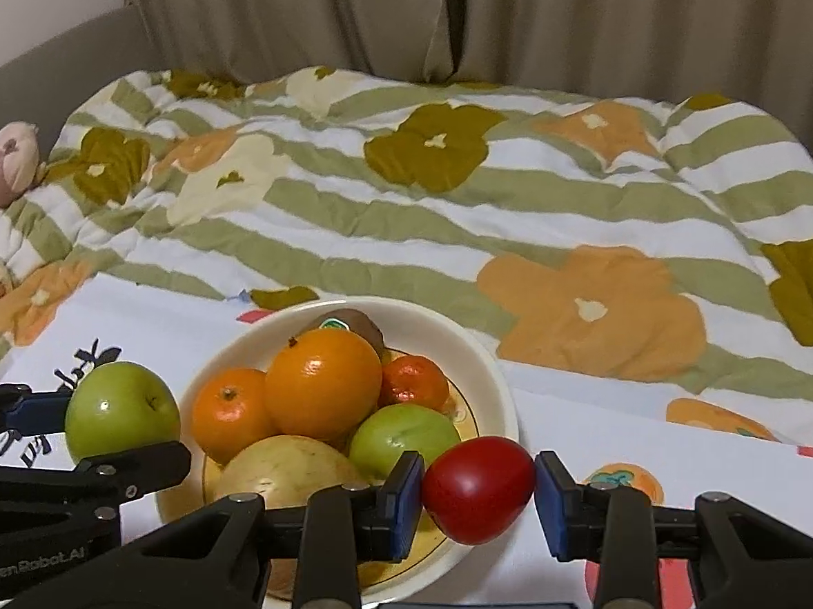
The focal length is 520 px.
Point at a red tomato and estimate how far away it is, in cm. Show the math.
Location: (479, 499)
Opposite edges: (438, 527), (519, 446)
Apparent size = sqrt((519 - 438)^2 + (527 - 446)^2) = 115 px
Real size ≈ 3.0 cm
Depth = focal length * real size / apparent size = 520 * 3.0 / 115 = 13.6 cm
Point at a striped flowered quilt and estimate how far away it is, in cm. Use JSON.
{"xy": [536, 193], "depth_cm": 71.2}
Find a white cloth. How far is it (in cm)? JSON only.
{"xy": [709, 469], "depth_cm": 26.0}
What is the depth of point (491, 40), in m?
1.033
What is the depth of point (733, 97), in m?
1.000
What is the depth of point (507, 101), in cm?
102.6
